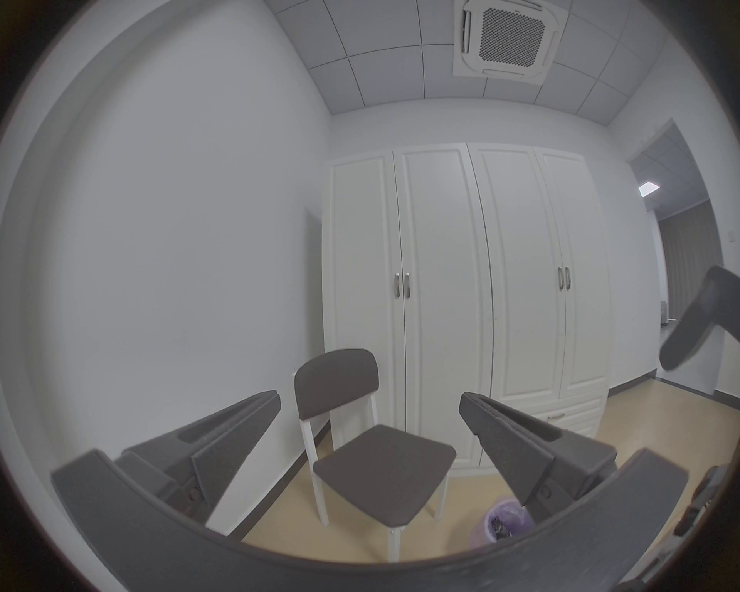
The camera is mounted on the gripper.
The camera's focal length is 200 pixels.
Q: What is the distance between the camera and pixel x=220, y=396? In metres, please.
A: I'd estimate 0.574 metres.
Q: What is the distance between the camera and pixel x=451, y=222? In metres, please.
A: I'd estimate 0.845 metres.
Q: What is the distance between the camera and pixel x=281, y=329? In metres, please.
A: I'd estimate 0.970 metres.
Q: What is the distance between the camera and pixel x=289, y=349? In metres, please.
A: I'd estimate 1.027 metres.
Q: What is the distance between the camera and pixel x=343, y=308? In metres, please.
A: I'd estimate 0.950 metres.
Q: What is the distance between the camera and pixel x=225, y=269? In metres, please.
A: I'd estimate 0.660 metres.
